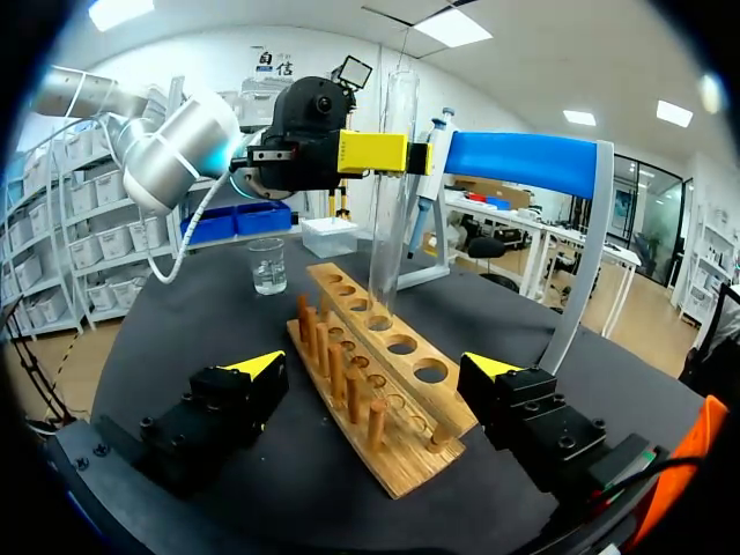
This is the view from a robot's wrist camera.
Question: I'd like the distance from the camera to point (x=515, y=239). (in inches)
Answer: 129.8 inches.

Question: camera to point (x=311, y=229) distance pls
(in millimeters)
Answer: 558 millimeters.

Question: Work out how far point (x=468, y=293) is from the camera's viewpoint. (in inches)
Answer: 16.4 inches.

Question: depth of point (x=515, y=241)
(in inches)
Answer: 129.8 inches.

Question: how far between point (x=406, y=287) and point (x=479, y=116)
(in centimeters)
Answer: 405.7 centimeters.

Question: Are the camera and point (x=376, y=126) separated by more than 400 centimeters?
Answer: Nope.

